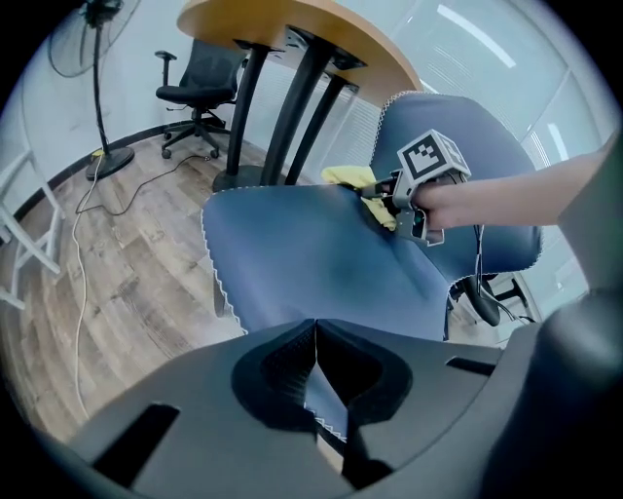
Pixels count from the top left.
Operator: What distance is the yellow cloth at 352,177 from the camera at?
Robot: ~0.299 m
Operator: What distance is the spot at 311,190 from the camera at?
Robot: ~0.239 m
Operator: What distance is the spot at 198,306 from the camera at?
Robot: ~0.392 m
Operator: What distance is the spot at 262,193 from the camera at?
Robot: ~0.181 m
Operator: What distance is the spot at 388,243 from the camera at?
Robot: ~0.253 m
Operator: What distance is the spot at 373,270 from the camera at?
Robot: ~0.192 m
